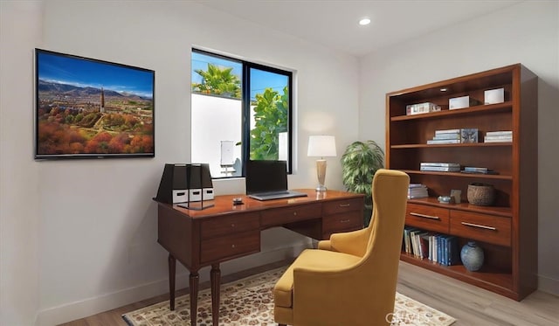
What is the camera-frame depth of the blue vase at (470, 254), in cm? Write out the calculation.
Edges: (472, 241), (472, 271)
Real span parallel to the image plane ~ 29.0 cm
Span in the image = 271 - 241 = 30 px
Focal length ~ 280 px
Distance = focal length * real span / span in the image = 280 * 29.0 / 30 = 270.7 cm
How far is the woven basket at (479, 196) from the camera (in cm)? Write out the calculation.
Edges: (466, 194), (495, 194)
Real span parallel to the image plane ~ 27.2 cm
Span in the image = 495 - 466 = 29 px
Distance = focal length * real span / span in the image = 280 * 27.2 / 29 = 262.6 cm
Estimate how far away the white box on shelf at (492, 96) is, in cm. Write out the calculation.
Edges: (483, 96), (504, 96)
Real span parallel to the image plane ~ 19.1 cm
Span in the image = 504 - 483 = 21 px
Distance = focal length * real span / span in the image = 280 * 19.1 / 21 = 254.7 cm
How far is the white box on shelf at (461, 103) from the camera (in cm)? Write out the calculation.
Edges: (448, 106), (474, 102)
Real span parallel to the image plane ~ 26.4 cm
Span in the image = sqrt((474 - 448)**2 + (106 - 102)**2) = 26 px
Distance = focal length * real span / span in the image = 280 * 26.4 / 26 = 284.3 cm
